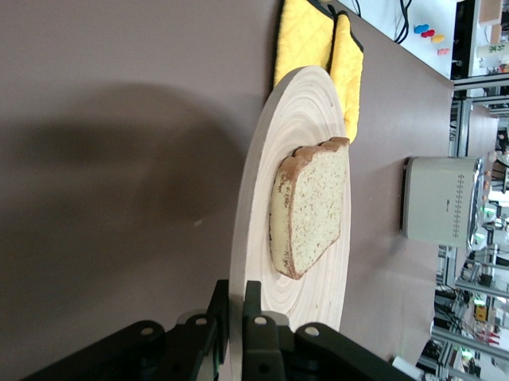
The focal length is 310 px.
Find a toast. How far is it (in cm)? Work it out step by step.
Position in the image: (313, 207)
Opposite edges: (295, 279), (315, 145)
Size in the image = √((315 - 295)² + (279 - 145)²) = 135 px
Actual size ≈ 9.5 cm
Distance from the camera = focal length · actual size / size in the image = 310 · 9.5 / 135 = 21.8 cm
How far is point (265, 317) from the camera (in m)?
0.121
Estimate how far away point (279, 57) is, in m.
0.383
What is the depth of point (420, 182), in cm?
85.0
